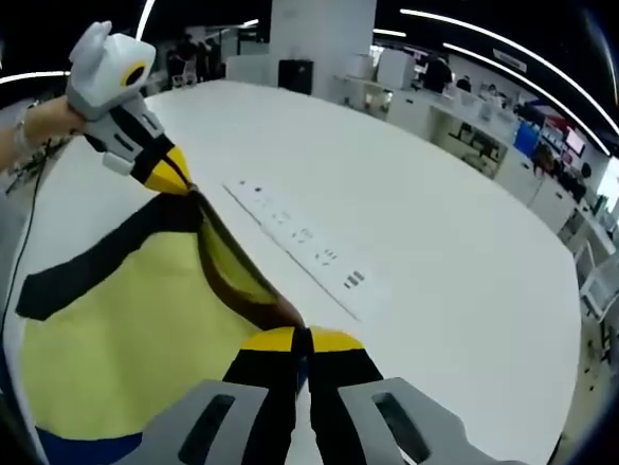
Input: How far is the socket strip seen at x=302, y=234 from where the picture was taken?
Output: Maybe 28 cm.
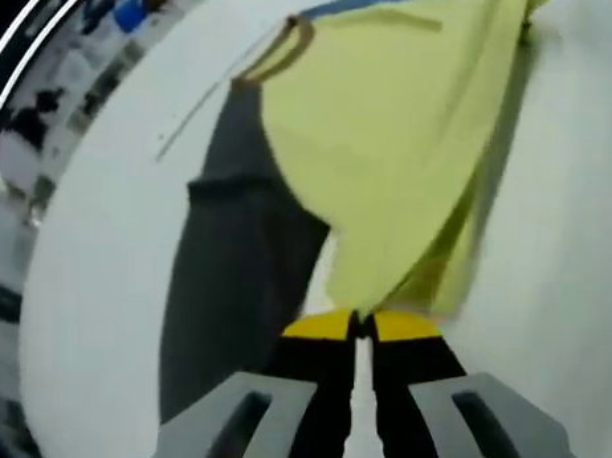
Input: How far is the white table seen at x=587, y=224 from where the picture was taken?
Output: Maybe 10 cm.
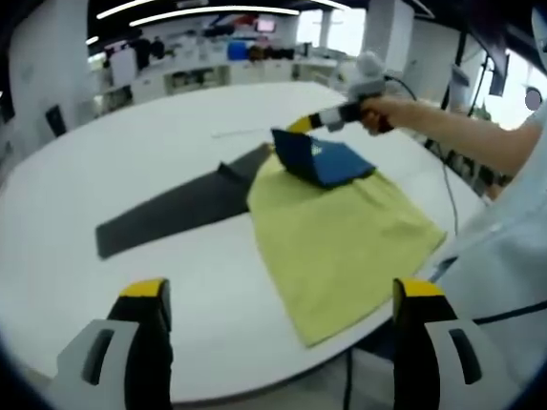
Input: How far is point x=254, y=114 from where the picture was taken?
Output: Maybe 66 cm.
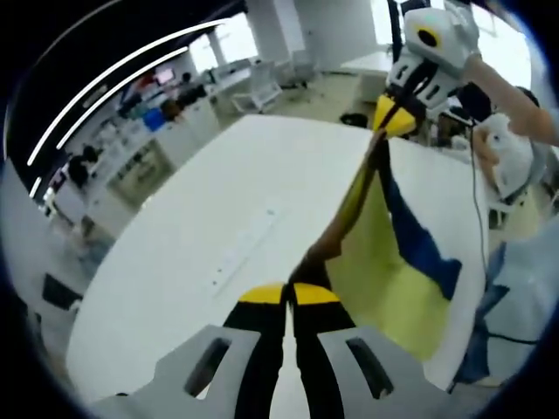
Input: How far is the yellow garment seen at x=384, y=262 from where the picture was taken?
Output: Maybe 30 cm.
